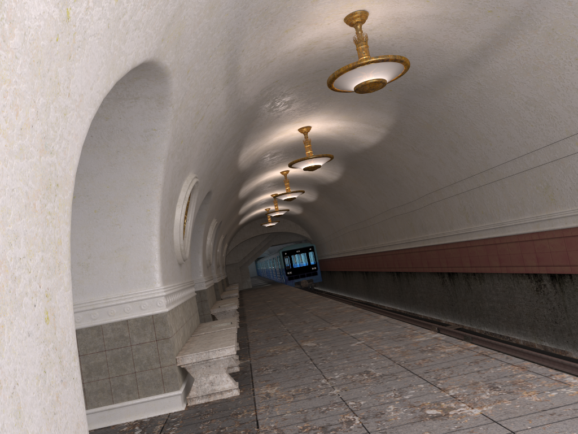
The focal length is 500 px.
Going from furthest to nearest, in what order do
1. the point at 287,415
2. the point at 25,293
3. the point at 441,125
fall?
the point at 441,125, the point at 287,415, the point at 25,293

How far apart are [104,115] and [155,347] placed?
229 centimetres

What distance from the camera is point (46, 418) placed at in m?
1.87

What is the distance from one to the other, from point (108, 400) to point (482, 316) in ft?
27.0

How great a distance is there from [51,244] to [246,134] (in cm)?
702

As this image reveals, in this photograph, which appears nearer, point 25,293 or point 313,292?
point 25,293

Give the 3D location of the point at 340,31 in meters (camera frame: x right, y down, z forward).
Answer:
(0.65, -2.37, 6.40)

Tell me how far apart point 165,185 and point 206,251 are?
716 cm

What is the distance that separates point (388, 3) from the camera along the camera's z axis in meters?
5.88

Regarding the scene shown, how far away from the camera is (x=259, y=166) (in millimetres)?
13270

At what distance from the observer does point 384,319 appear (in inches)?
330

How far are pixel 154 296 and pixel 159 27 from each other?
274 cm

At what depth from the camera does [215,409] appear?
4720 mm

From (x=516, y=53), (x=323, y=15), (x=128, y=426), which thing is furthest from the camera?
(x=516, y=53)

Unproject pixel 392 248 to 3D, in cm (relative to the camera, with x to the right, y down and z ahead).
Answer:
(322, 99, 1558)

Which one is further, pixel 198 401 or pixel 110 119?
pixel 198 401

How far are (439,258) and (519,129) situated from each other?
17.0 ft

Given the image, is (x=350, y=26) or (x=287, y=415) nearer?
(x=287, y=415)

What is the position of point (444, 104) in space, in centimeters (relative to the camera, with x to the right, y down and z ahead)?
(260, -187, 836)

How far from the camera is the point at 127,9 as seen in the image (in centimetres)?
269

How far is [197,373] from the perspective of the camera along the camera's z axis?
16.8 feet

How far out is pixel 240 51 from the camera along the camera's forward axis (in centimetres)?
529

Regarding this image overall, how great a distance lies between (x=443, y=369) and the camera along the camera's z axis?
463 centimetres
